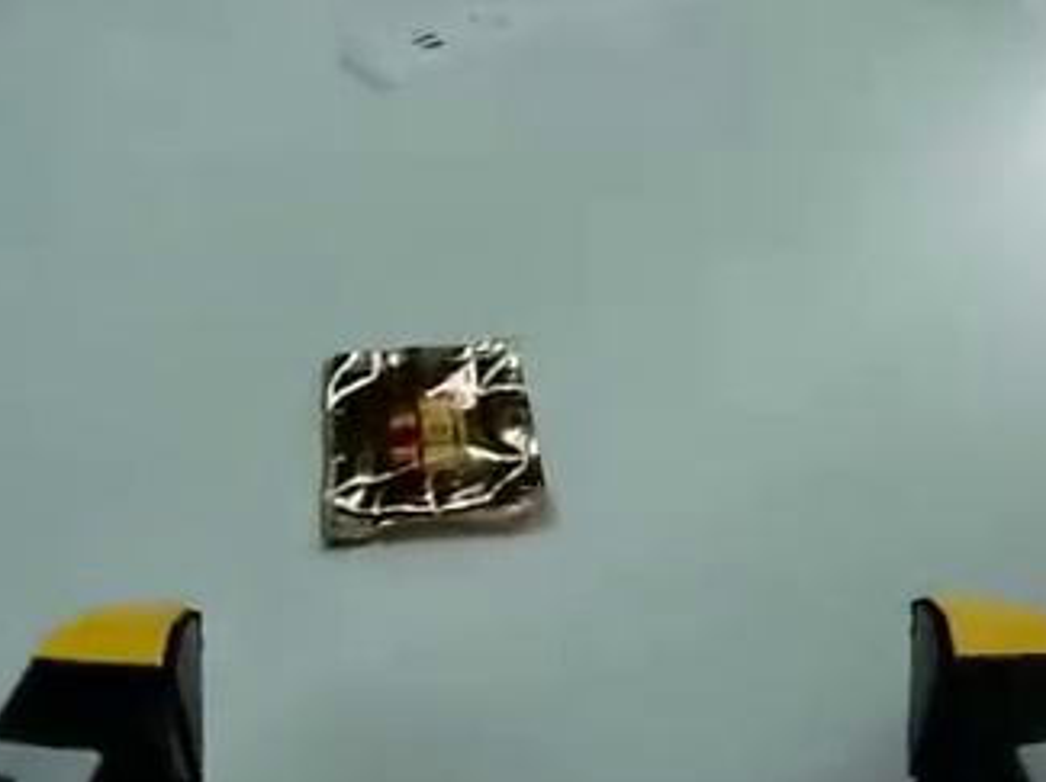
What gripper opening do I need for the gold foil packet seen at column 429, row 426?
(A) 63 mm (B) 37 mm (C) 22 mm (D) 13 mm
A
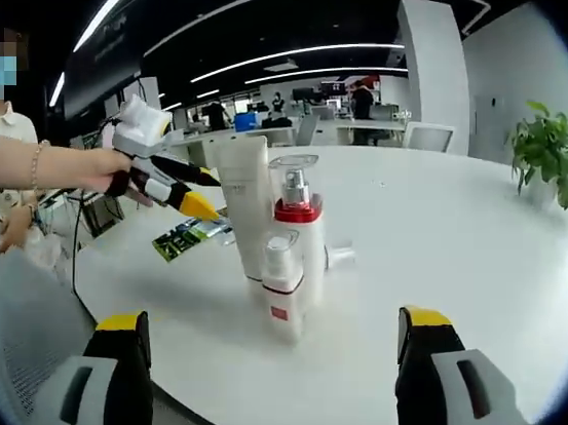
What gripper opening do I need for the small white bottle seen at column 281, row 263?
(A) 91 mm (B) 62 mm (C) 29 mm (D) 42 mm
C
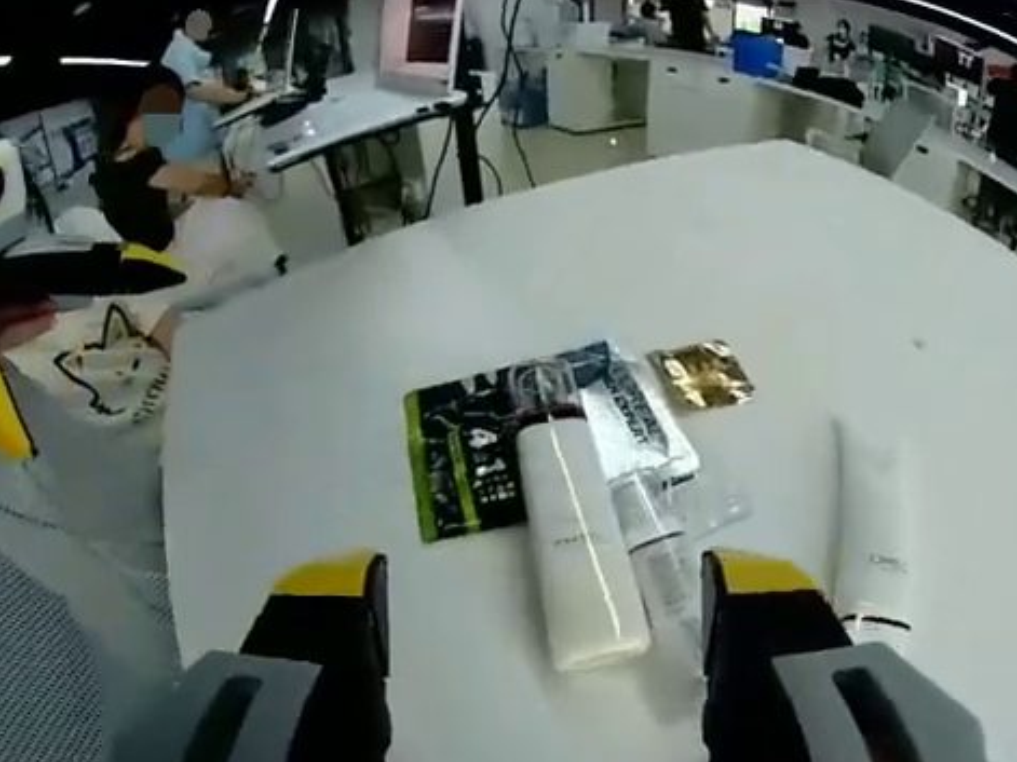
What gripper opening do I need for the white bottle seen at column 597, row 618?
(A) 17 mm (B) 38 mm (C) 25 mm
B
